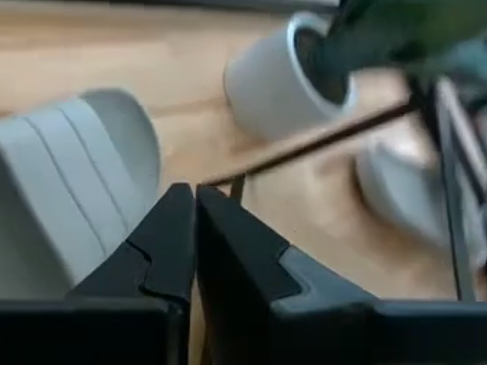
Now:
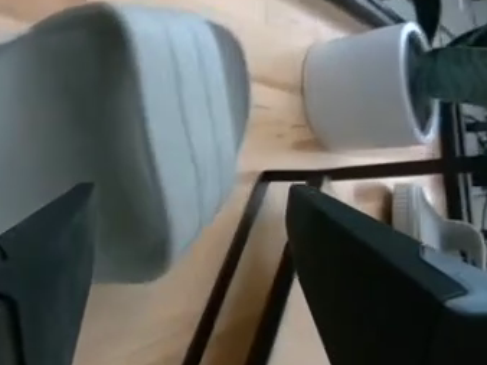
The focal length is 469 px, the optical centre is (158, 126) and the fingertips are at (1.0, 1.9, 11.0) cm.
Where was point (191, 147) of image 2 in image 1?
[81, 207]
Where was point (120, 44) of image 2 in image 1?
out of view
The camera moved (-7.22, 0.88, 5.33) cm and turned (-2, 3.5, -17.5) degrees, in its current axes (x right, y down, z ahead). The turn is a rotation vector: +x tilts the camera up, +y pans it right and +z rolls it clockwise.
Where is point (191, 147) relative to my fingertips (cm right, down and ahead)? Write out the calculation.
In image 1: (81, 207)
Lens distortion: small
With the camera's turn undone = (81, 207) rotated by (2, -3.5, 17.5) degrees = (33, 160)
Disparity in x = 33 - 191 = -158 px
Pixels from centre = 33 - 158 = -125 px
Depth = (focal length · move right - pixels from centre · move ahead) / disparity = (469 · (-7.22) - (-125) · 5.33) / (-158) = (-3386.18 - (-666.25)) / (-158) = -2719.93 / (-158) = 17.2 cm
Right of the camera = (x - centre x) · depth / focal length = (191 - 158) · 17.2 / 469 = 1.2 cm
Down from the camera = (y - centre y) · depth / focal length = (147 - 126) · 17.2 / 469 = 0.8 cm
From the fingertips = (right, down, depth) - fingertips = (1.2, 0.8, 17.2) - (1.0, 1.9, 11.0) = (0.2, -1.1, 6.2) cm
Between the fingers? no
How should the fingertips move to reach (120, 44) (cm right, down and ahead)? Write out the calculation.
In image 1: out of view, so can't triangulate
Depth by eye ≈ 15.3 cm
Right of the camera = (x - centre x) · depth / focal length = (120 - 158) · 15.3 / 469 = -1.2 cm
Down from the camera = (y - centre y) · depth / focal length = (44 - 126) · 15.3 / 469 = -2.7 cm
From the fingertips = (right, down, depth) - fingertips = (-1.2, -2.7, 15.3) - (1.0, 1.9, 11.0) = (-2.2, -4.6, 4.3) cm
Between the fingers? no
